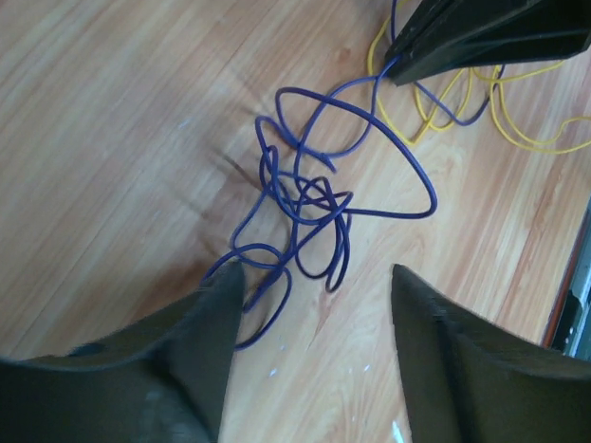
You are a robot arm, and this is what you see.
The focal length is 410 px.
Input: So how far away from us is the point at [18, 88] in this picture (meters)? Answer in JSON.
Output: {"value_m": 0.120}
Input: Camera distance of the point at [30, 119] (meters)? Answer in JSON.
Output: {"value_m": 0.122}
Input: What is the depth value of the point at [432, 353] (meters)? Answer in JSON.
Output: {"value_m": 0.092}
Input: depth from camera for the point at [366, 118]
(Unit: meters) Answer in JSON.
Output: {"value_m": 0.181}
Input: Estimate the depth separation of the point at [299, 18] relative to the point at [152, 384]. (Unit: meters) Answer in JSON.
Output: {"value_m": 0.103}
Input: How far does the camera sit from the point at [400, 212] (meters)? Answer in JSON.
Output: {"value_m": 0.209}
